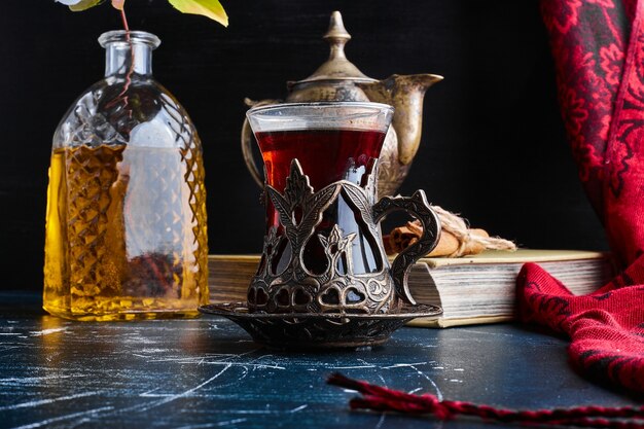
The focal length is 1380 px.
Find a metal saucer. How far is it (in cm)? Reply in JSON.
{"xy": [318, 325], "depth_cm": 59.9}
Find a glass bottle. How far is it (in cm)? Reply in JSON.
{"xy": [126, 198], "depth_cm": 74.2}
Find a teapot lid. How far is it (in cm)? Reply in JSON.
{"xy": [336, 57], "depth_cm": 85.5}
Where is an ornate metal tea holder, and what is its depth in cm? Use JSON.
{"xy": [337, 285], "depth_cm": 60.2}
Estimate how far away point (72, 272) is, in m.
0.75
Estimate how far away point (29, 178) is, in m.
0.99
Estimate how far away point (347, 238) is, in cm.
61.0
